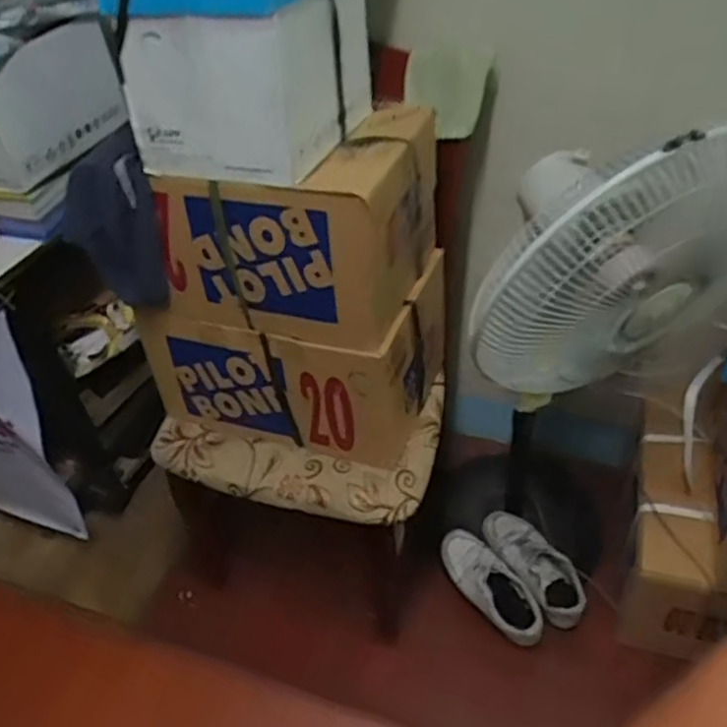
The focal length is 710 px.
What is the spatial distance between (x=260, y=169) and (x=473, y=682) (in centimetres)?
105.1

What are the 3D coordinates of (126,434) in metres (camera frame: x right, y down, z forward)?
(-0.529, 0.157, 1.590)

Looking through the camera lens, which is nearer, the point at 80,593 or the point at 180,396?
the point at 180,396

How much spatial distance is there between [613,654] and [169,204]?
1.125 metres

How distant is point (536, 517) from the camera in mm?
1613

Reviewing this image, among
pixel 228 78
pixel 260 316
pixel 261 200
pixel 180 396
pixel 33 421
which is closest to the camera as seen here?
pixel 228 78

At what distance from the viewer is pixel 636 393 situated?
4.391ft

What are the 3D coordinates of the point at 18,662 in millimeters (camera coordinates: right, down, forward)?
(-279, 242, 580)

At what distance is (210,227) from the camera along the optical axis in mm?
959

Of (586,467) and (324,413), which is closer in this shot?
(324,413)

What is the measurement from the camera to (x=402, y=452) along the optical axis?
3.835ft

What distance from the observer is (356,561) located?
1421mm

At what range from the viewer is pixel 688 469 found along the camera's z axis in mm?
1246

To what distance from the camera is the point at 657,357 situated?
1.230m

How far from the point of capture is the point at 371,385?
3.477 feet

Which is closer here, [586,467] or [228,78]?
[228,78]

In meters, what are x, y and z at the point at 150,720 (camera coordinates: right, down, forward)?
(-0.166, 0.276, 0.559)

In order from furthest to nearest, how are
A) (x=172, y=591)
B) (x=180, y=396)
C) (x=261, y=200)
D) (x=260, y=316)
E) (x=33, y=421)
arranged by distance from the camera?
(x=172, y=591)
(x=33, y=421)
(x=180, y=396)
(x=260, y=316)
(x=261, y=200)

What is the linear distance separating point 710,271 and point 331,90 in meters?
0.517

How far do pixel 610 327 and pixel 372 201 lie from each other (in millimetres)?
320

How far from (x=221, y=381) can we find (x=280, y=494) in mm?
206

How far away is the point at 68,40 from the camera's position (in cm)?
114.8

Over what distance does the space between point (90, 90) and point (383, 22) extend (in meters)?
0.553
